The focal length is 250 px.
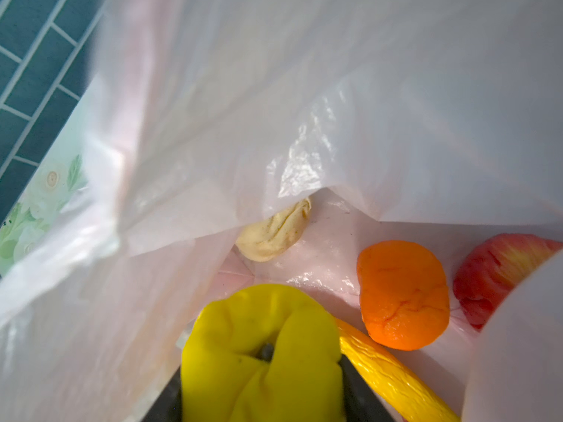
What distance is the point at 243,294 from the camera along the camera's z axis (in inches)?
3.64

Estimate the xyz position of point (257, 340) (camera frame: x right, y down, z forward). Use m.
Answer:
(-0.009, 0.042, 0.084)

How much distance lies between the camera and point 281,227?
0.17 metres

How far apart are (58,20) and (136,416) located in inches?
18.36

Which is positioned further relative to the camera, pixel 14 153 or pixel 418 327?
pixel 14 153

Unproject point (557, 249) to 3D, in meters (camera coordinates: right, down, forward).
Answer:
(0.155, 0.021, 0.155)

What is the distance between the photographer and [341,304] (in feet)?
0.71

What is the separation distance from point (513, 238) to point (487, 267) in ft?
0.08

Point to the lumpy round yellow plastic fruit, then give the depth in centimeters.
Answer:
(234, 377), 7.2 centimeters

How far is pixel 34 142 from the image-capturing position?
376mm

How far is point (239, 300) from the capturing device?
0.09m

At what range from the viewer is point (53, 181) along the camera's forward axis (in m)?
0.34

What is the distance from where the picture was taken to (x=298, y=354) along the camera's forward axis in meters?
0.08

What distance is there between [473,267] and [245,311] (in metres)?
0.16

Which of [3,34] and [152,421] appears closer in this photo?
[152,421]

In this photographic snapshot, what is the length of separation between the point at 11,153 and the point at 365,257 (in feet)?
1.70

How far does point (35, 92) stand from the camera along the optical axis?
35.0cm

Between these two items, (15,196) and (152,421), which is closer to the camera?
(152,421)
